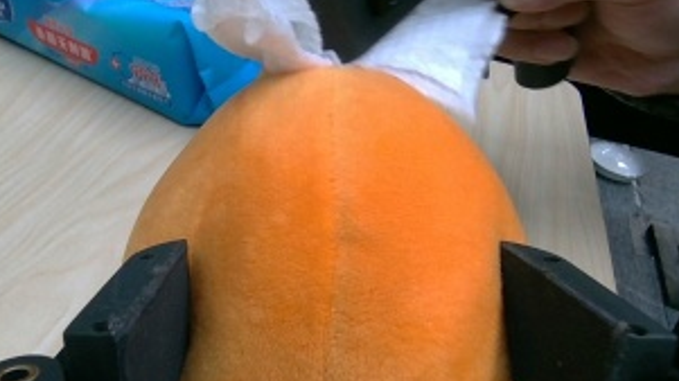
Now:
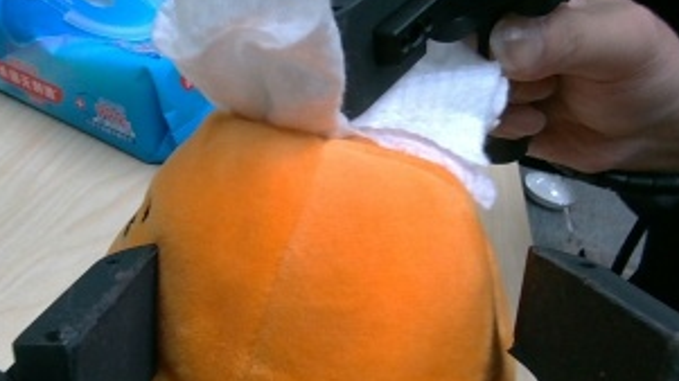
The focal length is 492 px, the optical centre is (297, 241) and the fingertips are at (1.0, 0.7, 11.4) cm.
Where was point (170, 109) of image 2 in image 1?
[205, 67]
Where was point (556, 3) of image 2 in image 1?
out of view
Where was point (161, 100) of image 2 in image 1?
[196, 57]
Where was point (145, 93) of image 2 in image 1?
[180, 50]
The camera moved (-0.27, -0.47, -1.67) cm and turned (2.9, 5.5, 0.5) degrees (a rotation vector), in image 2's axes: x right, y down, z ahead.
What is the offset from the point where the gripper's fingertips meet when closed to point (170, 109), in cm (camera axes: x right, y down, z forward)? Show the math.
In image 1: (205, 67)
Lens distortion: small
With the camera's turn undone = (205, 67) rotated by (-2.9, -5.5, -0.5) degrees = (156, 92)
Parallax in y = 92 - 109 = -17 px
Pixels from centre = 92 - 241 = -149 px
Depth = (focal length · move down - pixels from centre · move ahead) / parallax = (492 · (-0.47) - (-149) · (-1.67)) / (-17) = (-231.24 - 248.83) / (-17) = -480.07 / (-17) = 28.2 cm
Right of the camera = (x - centre x) · depth / focal length = (170 - 297) · 28.2 / 492 = -7.3 cm
Down from the camera = (y - centre y) · depth / focal length = (109 - 241) · 28.2 / 492 = -7.6 cm
Offset = (right, down, depth) - fingertips = (-7.3, -7.6, 28.2) - (1.0, 0.7, 11.4) = (-8.3, -8.3, 16.8) cm
Would closing now pinch that exact spot? no
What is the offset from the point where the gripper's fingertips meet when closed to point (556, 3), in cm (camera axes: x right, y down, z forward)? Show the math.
In image 1: out of view, so can't triangulate
Estimated depth ≈ 13.0 cm
Right of the camera = (x - centre x) · depth / focal length = (556 - 297) · 13.0 / 492 = 6.8 cm
Down from the camera = (y - centre y) · depth / focal length = (3 - 241) · 13.0 / 492 = -6.3 cm
Offset = (right, down, depth) - fingertips = (6.8, -6.3, 13.0) - (1.0, 0.7, 11.4) = (5.8, -7.0, 1.6) cm
Would closing now pinch that exact spot? no
